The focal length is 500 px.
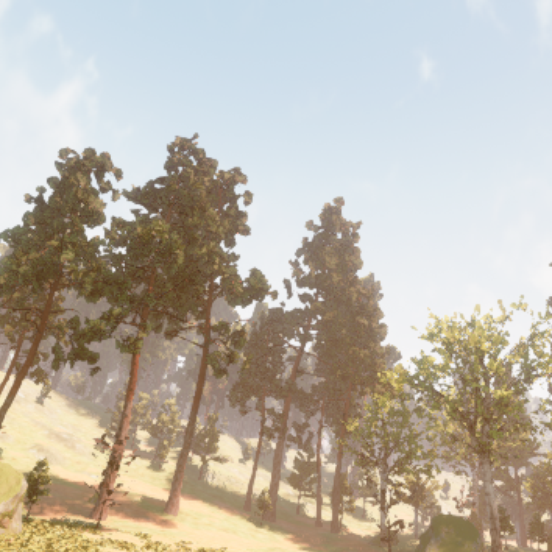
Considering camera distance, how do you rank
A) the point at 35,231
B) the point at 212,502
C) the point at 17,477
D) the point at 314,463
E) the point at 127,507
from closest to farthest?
1. the point at 17,477
2. the point at 35,231
3. the point at 127,507
4. the point at 212,502
5. the point at 314,463

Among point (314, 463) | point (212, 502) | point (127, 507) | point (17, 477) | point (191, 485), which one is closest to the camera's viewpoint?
point (17, 477)

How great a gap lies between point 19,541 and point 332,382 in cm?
4531

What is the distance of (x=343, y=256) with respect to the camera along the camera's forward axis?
68.3 meters

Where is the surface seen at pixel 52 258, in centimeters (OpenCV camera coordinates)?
(-1788, -152, 3933)

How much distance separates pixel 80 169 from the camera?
149 ft

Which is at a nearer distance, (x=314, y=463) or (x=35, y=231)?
(x=35, y=231)

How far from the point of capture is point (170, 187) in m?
48.7

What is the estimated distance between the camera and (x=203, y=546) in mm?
35093

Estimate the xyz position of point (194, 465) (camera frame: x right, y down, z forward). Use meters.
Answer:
(-12.28, 27.85, 75.70)

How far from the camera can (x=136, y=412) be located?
262 feet

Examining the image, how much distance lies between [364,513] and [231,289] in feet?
159

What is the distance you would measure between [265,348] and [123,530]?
3249 centimetres

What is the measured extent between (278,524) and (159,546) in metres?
30.5

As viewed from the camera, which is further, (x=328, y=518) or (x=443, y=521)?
(x=328, y=518)

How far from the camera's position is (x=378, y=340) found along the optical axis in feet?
213

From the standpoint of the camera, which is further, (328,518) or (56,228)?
(328,518)

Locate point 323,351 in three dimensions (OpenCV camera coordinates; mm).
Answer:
(6030, 9568, 65357)

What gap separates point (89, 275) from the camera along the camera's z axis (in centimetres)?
4281

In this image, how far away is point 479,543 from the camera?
139 feet

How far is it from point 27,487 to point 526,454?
67.4m

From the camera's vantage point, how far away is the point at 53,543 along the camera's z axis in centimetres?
2685

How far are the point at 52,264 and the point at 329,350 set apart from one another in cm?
3517
